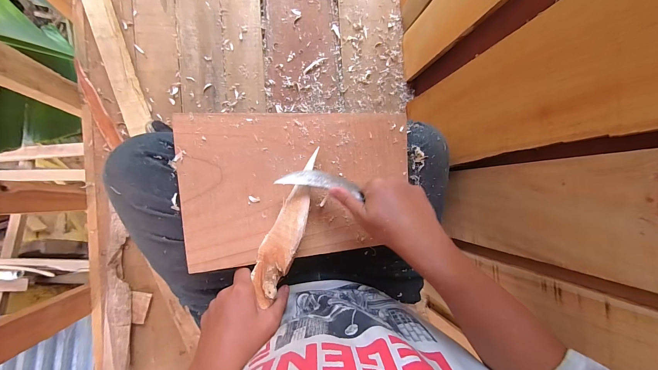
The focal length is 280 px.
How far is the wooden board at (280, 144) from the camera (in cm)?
39.5
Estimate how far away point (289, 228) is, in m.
0.36
